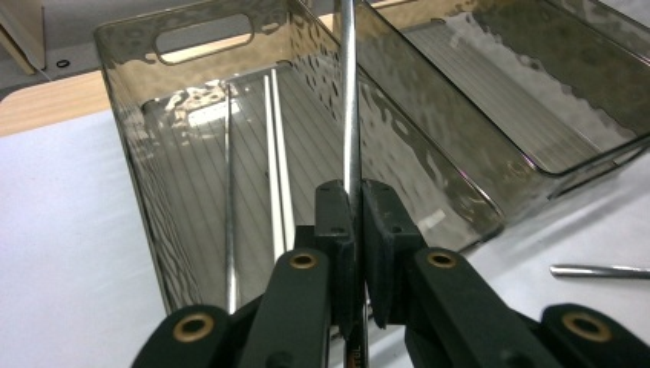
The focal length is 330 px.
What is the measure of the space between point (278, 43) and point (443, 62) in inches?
6.89

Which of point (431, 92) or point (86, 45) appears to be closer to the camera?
point (431, 92)

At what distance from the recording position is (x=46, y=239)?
22.5 centimetres

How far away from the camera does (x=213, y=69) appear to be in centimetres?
31.3

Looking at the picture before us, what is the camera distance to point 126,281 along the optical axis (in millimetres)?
212

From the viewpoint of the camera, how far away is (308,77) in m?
0.311

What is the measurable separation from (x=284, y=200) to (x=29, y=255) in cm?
17.2

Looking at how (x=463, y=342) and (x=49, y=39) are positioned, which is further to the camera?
(x=49, y=39)

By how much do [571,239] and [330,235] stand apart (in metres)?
0.242

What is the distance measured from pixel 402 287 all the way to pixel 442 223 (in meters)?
0.141

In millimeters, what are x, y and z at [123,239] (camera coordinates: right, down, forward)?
(-139, 38, 228)

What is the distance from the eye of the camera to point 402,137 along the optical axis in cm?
20.9

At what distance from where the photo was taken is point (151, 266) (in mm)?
218

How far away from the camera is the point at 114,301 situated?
204 millimetres

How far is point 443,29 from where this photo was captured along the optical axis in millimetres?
390

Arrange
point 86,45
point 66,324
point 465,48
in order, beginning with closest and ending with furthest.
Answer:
point 66,324 < point 465,48 < point 86,45

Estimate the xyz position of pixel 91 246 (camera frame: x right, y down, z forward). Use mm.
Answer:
(-159, 42, 224)

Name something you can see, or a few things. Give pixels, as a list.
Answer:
- thin steel chopstick (350, 98)
